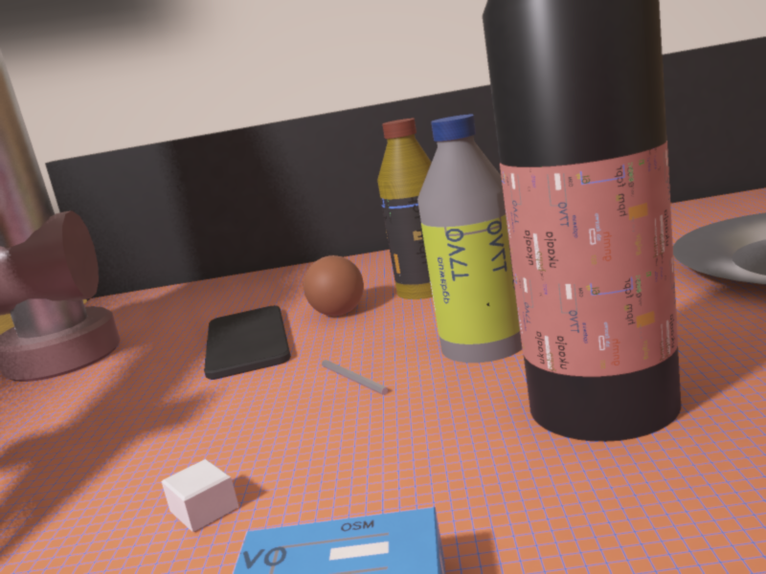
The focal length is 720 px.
distance camera the phone at (245, 342)
a) 118 centimetres
b) 221 centimetres
c) 63 centimetres
d) 34 centimetres
c
What is the Euclidean distance between the spot at (615, 218) and the bottle at (468, 248)?
a) 15 centimetres
b) 33 centimetres
c) 3 centimetres
d) 7 centimetres
a
The ball at (333, 285) is how far from the camera?
a) 65 centimetres
b) 33 centimetres
a
I want to know how far the bottle at (468, 248) is from the camera.
a) 351 centimetres
b) 96 centimetres
c) 183 centimetres
d) 50 centimetres
d
